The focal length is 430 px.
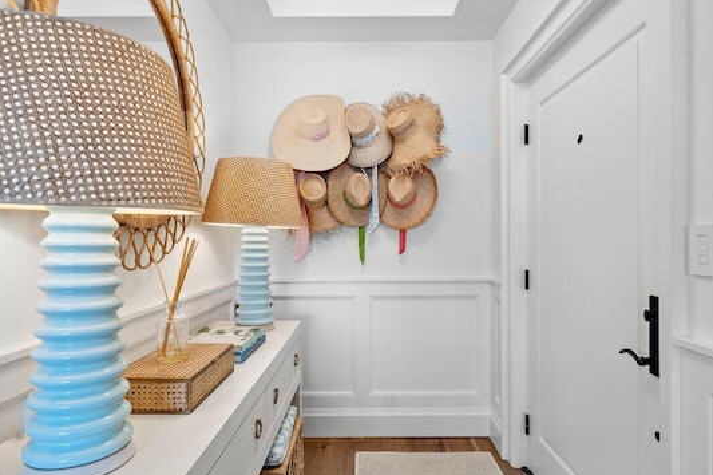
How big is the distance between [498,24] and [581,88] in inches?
34.1

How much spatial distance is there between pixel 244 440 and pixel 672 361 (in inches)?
43.2

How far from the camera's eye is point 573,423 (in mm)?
1675

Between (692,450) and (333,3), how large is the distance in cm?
226

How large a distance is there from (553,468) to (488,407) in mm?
602

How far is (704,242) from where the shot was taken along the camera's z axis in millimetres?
978

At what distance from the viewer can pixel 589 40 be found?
1.57 metres

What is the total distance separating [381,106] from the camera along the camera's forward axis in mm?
2451

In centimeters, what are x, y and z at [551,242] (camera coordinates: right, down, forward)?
(85, 3, 187)

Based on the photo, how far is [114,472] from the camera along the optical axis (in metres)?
0.71

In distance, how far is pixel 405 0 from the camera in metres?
2.21

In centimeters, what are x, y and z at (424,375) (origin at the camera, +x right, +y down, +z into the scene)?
(40, 80, 246)

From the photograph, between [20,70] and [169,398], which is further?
[169,398]

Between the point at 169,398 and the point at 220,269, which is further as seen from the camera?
the point at 220,269

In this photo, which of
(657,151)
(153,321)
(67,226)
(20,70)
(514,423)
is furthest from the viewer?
(514,423)

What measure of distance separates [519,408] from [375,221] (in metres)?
1.21

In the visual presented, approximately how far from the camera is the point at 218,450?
90 centimetres

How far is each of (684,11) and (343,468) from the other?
2180 mm

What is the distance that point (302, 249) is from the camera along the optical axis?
7.86ft

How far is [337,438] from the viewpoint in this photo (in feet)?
7.96

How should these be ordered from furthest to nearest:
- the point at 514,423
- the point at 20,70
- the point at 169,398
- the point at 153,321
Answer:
1. the point at 514,423
2. the point at 153,321
3. the point at 169,398
4. the point at 20,70

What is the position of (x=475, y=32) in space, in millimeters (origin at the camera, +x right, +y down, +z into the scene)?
(652, -1118, 2373)
